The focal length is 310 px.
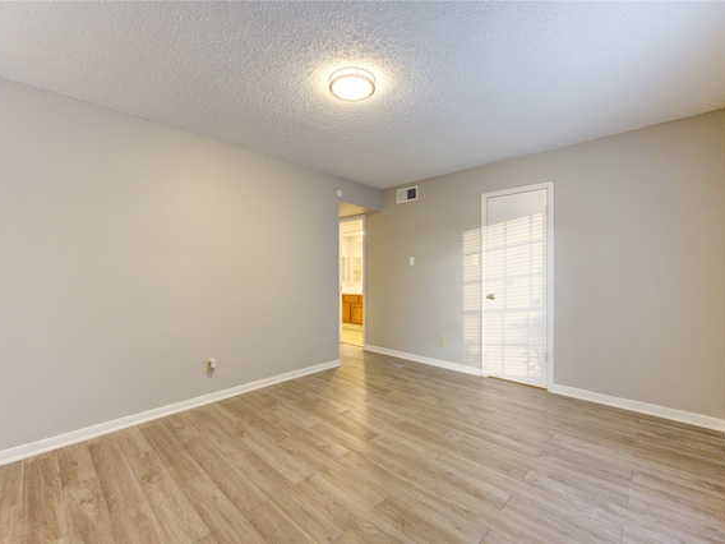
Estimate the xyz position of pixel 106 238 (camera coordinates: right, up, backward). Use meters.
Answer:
(-2.06, 0.27, -2.39)

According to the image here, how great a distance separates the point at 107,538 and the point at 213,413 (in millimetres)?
1326

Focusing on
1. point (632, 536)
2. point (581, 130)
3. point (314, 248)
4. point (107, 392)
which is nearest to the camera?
point (632, 536)

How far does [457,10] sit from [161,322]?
311 centimetres

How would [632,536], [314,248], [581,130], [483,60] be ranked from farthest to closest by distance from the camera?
[314,248], [581,130], [483,60], [632,536]

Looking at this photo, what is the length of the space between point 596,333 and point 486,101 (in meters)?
2.46

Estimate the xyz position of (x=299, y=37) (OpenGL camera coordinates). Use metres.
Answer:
(-0.36, 1.33, -1.73)

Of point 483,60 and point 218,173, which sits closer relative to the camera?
point 483,60

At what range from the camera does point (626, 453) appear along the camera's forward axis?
2.20 meters

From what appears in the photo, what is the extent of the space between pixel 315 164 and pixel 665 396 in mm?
4164

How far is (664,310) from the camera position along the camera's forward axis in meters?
2.78

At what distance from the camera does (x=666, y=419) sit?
2714 millimetres

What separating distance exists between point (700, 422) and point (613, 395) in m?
0.55

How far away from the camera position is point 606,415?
2796 mm

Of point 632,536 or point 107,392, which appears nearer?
point 632,536

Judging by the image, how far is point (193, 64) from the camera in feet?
6.33

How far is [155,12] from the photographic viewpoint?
1.54m

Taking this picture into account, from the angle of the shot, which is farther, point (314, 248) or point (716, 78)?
point (314, 248)

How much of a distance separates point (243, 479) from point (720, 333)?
12.3 feet

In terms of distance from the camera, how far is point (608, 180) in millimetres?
3040

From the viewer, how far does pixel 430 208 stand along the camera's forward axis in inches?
173

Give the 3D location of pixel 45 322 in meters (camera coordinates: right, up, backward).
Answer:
(-2.29, -0.36, -2.13)

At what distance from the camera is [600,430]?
2.52 m
